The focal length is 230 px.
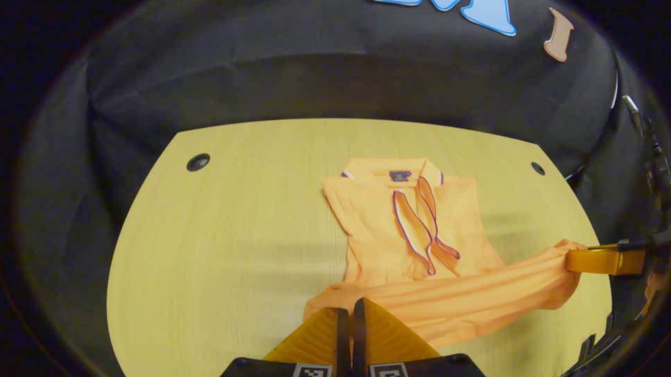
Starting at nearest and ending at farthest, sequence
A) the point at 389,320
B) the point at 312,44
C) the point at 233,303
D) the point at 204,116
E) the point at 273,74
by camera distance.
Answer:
the point at 389,320 → the point at 233,303 → the point at 312,44 → the point at 273,74 → the point at 204,116

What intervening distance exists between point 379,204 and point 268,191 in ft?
0.64

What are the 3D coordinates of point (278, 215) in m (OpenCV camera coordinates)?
(-0.092, 0.048, 0.347)

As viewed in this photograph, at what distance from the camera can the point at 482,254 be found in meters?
0.28

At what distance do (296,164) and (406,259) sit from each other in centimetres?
29.1

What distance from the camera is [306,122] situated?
0.55 m

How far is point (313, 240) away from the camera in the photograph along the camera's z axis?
31.4cm

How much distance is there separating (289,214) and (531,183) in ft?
1.89

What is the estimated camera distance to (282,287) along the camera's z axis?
0.847ft

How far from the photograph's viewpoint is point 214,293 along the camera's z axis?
0.24m

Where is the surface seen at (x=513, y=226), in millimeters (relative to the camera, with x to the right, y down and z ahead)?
(336, 73, 318)

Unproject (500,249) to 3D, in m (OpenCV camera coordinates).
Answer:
(0.276, 0.110, 0.286)

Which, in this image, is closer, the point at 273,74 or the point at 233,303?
the point at 233,303

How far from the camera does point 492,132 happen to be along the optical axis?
556 millimetres

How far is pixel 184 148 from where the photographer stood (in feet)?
1.64

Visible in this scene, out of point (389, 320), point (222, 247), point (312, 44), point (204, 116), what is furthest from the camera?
point (204, 116)

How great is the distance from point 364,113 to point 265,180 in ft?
1.05

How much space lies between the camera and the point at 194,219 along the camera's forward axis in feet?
1.12

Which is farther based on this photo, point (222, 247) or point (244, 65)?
point (244, 65)

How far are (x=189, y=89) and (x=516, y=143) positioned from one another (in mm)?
992

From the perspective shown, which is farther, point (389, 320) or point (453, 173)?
point (453, 173)

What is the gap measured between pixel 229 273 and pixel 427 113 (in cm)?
60.0

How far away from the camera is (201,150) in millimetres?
484
